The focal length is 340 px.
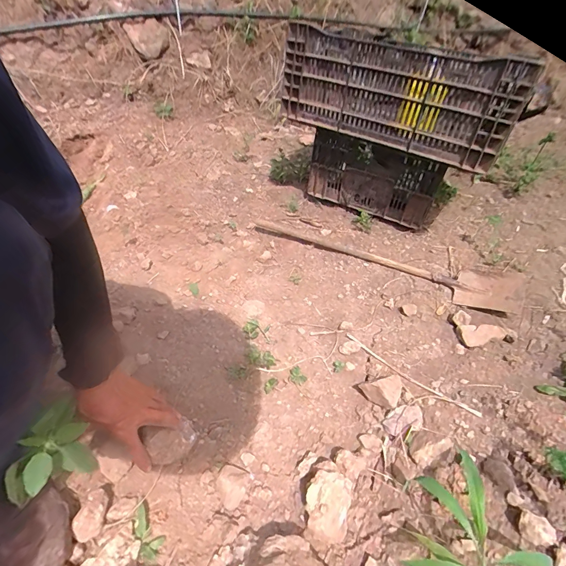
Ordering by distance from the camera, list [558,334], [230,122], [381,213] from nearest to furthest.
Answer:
[558,334] → [381,213] → [230,122]

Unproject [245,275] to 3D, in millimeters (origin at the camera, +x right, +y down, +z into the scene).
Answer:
(-102, -22, 926)

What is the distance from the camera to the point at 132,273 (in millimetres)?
878

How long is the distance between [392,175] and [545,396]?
2.328ft

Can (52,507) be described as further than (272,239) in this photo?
No

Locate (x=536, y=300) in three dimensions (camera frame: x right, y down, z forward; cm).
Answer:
(68.6, 4.7, 92.9)

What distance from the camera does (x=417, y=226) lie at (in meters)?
1.122

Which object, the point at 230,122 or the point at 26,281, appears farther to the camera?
the point at 230,122

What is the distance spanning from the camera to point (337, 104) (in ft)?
3.197

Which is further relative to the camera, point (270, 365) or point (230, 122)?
point (230, 122)

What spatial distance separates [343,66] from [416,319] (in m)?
0.690

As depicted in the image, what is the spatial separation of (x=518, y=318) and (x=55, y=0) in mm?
2427

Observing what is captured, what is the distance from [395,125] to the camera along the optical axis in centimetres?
88.3

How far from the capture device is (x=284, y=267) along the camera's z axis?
100.3cm

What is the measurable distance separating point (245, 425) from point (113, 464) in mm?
207

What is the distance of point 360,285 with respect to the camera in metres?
0.919

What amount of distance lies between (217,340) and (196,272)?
23.5cm

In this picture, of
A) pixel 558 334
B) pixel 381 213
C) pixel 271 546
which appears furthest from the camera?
pixel 381 213

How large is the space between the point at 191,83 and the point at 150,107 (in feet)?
0.788

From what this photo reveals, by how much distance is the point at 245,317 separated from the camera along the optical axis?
799 millimetres

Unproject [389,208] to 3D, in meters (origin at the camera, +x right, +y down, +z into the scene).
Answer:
(0.343, -0.240, 1.107)

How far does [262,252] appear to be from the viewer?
1.069 m

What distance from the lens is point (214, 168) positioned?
1413mm
